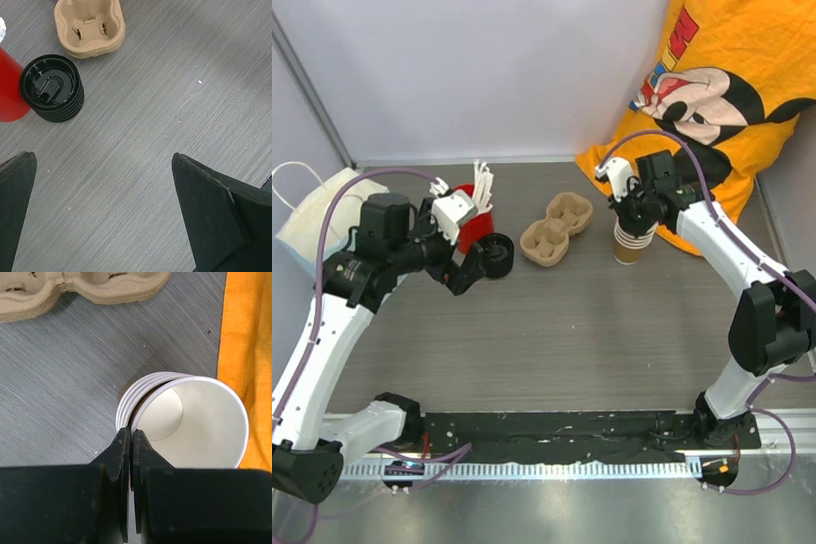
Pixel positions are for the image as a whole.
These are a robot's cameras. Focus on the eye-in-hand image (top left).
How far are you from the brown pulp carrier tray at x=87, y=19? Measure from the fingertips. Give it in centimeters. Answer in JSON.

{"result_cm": 33.7}

